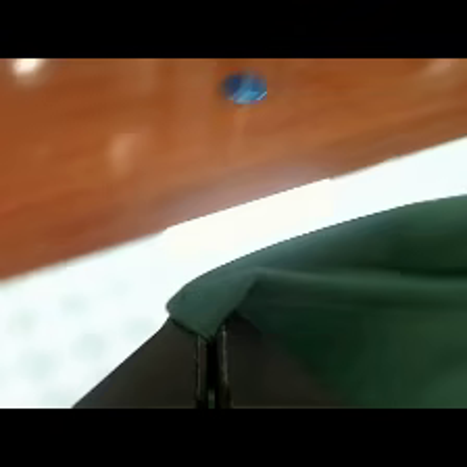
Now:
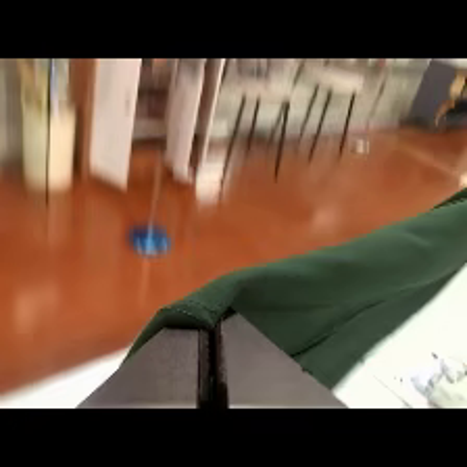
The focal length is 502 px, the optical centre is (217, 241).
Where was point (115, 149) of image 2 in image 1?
out of view
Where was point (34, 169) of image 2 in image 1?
out of view
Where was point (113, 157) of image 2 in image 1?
out of view
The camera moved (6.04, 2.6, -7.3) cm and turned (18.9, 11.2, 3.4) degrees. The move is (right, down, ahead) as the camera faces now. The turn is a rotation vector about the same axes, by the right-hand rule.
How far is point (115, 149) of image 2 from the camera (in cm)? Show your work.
In image 1: out of view, so can't triangulate
Estimated depth: about 158.4 cm
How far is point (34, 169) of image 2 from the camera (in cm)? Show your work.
In image 1: out of view, so can't triangulate
Estimated depth: about 150.3 cm
